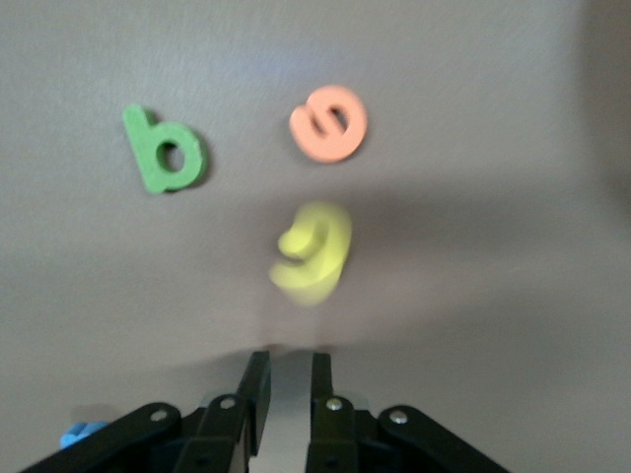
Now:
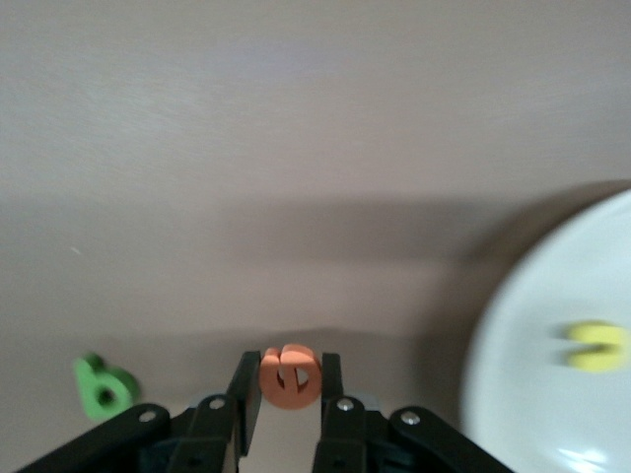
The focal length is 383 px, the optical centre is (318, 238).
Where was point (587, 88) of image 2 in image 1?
out of view
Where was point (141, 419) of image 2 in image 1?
on the gripper
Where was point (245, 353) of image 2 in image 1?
on the gripper
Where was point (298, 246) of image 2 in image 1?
out of view
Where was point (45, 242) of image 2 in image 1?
out of view
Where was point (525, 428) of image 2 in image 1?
out of view
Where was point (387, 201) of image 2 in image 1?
out of view
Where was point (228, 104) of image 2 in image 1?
out of view
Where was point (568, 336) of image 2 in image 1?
out of view
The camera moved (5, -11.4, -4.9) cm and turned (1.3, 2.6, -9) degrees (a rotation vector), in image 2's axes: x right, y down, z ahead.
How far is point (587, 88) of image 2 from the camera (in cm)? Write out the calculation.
Same point in image 1: out of view, so can't triangulate
Estimated depth ≈ 17.0 cm
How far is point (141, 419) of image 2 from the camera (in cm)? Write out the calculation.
Same point in image 1: it moves with the camera, so can't triangulate
Estimated depth ≈ 10.7 cm
